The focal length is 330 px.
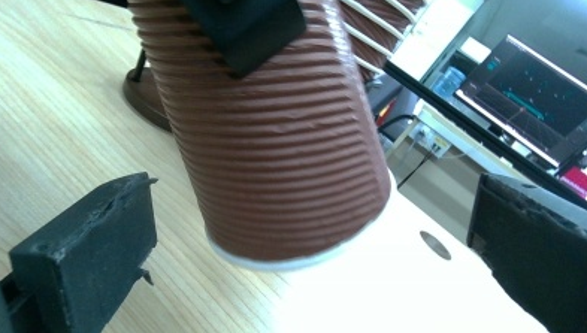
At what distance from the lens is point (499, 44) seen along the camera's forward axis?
5.332ft

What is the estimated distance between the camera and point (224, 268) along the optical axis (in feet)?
0.640

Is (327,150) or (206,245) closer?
(327,150)

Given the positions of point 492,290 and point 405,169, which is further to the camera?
point 405,169

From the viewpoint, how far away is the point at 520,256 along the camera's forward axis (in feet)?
0.248

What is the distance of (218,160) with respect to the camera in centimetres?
10.0

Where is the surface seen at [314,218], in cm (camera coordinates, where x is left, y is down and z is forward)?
(-0.7, 1.7, 10.5)

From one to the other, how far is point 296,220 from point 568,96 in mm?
1963

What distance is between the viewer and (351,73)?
106mm

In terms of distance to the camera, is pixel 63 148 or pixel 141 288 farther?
pixel 63 148

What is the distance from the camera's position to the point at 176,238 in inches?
7.55

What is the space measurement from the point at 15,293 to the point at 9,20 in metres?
0.336

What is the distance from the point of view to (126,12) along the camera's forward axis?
46.3cm

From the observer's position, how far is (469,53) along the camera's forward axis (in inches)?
172.98

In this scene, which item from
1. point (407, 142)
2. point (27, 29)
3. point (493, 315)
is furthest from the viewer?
point (407, 142)

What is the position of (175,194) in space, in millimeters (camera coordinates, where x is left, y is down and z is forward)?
(81, 20, 222)

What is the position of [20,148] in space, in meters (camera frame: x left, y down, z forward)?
(0.154, -0.010, 0.177)

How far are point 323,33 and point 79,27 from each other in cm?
36.0

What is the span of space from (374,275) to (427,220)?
24.5cm

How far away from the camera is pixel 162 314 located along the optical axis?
0.151m

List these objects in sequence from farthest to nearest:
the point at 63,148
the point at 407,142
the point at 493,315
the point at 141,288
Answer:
the point at 407,142
the point at 493,315
the point at 63,148
the point at 141,288

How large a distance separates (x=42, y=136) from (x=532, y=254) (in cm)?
24.2

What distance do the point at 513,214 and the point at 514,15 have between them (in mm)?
4550
